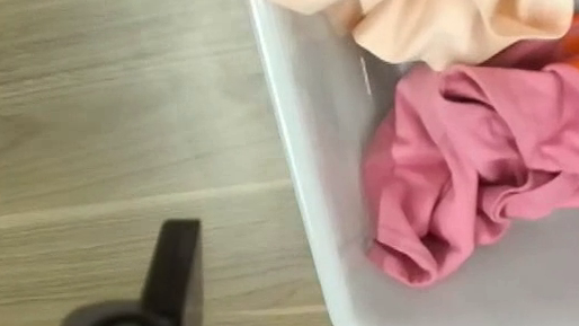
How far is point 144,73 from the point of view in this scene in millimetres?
515

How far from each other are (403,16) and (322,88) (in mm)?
57

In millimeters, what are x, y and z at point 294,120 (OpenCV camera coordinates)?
(2, -21, 407)

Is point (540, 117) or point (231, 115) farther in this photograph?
point (231, 115)

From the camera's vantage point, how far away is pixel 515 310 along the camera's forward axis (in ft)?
1.536

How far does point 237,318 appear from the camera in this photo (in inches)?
24.06

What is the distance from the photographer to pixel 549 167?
0.441 meters

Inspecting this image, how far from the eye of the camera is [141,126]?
537 millimetres

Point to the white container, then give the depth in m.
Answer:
(537, 293), 0.471 m

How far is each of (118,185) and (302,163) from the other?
0.626ft

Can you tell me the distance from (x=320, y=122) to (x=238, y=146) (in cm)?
10.7

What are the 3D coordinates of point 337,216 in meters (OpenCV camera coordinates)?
(0.026, 0.029, 0.457)

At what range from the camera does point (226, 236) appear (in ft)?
1.876

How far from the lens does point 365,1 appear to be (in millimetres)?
429

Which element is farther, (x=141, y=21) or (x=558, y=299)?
(x=141, y=21)

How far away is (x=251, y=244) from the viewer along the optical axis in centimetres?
57.2

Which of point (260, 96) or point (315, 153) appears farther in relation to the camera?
point (260, 96)

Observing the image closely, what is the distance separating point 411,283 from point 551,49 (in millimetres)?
153
